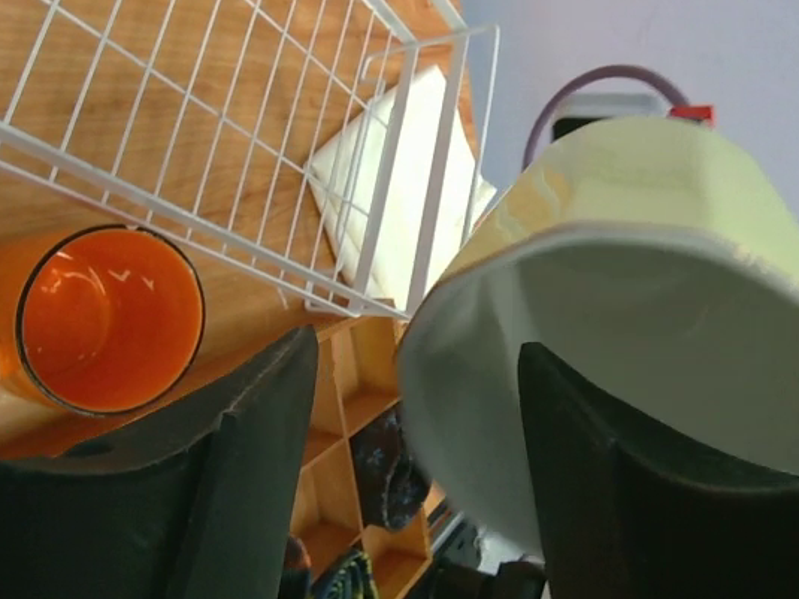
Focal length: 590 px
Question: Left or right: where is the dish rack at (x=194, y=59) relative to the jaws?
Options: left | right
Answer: left

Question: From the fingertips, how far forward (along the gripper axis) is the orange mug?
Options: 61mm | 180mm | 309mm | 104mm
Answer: 104mm

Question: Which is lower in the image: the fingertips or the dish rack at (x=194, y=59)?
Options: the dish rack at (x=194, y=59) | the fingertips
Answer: the fingertips

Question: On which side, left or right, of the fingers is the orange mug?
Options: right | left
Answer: left

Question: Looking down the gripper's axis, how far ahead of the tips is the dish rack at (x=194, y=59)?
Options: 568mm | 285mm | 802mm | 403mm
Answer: 285mm

